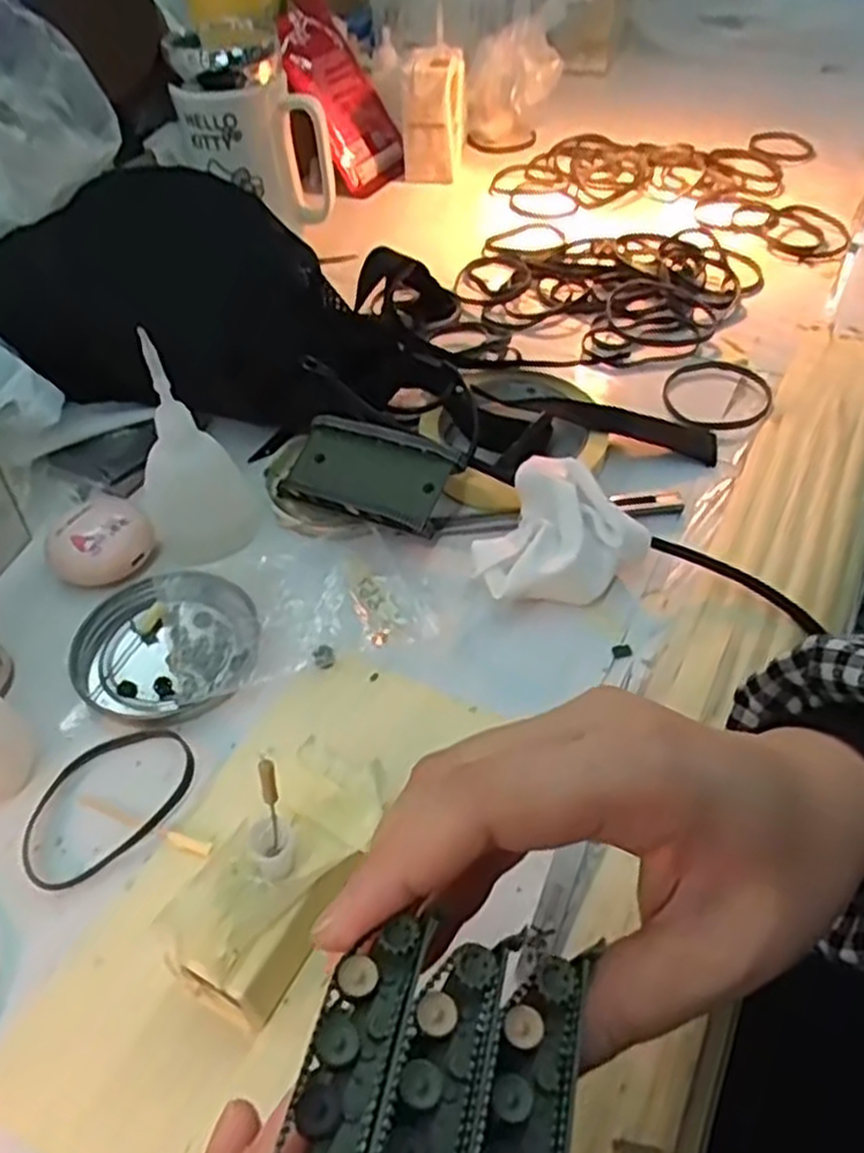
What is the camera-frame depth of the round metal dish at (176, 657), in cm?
36.2
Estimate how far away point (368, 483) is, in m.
0.398
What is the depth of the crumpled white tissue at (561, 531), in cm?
38.4
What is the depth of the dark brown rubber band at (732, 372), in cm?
47.6
